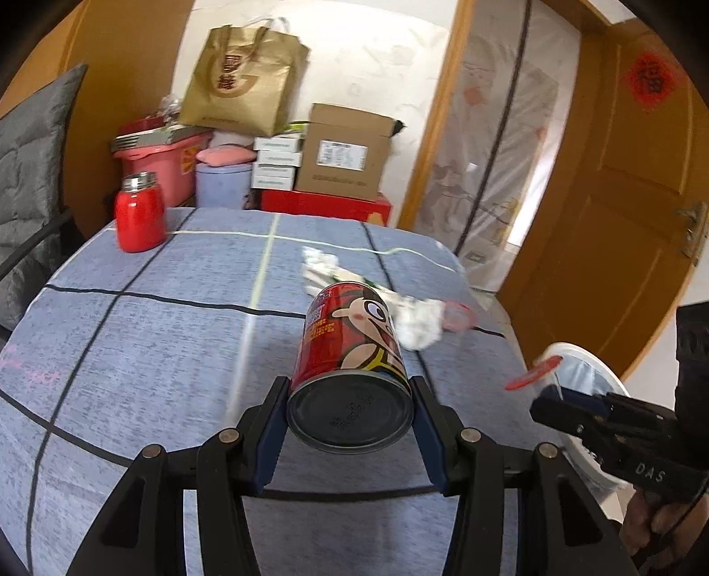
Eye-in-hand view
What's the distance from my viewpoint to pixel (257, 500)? 4.5 inches
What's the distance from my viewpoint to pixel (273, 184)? 28.8 inches
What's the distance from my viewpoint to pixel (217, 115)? 22.3 inches
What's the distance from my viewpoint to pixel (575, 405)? 4.5 inches
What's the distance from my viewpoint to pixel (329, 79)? 28.3 inches
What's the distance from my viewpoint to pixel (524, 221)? 51.9 inches
